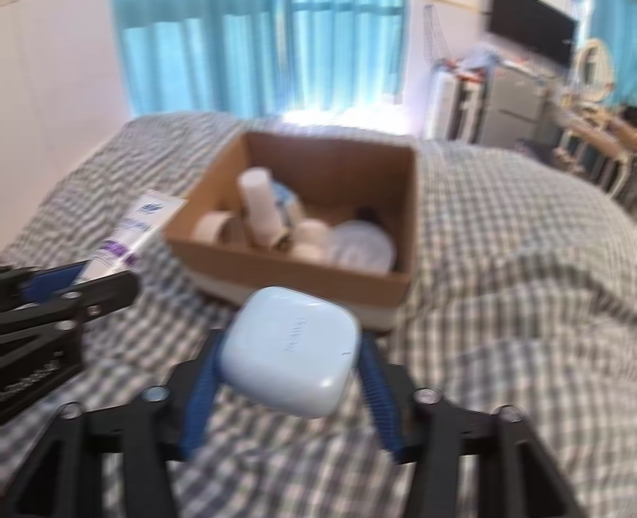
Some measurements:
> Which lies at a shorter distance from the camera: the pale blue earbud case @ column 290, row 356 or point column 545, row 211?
In this photo, of the pale blue earbud case @ column 290, row 356 and point column 545, row 211, the one closer to the camera is the pale blue earbud case @ column 290, row 356.
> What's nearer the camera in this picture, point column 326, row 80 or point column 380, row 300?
Comparing point column 326, row 80 with point column 380, row 300, the nearer to the camera is point column 380, row 300.
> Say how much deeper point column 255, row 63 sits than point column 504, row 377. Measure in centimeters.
Along the depth axis, point column 255, row 63 lies beyond point column 504, row 377 by 137.8cm.
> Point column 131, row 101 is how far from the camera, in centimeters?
The camera sees point column 131, row 101 at a depth of 78.0cm.
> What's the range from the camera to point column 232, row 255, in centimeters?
The distance from the camera to point column 232, row 255 is 23.6cm.
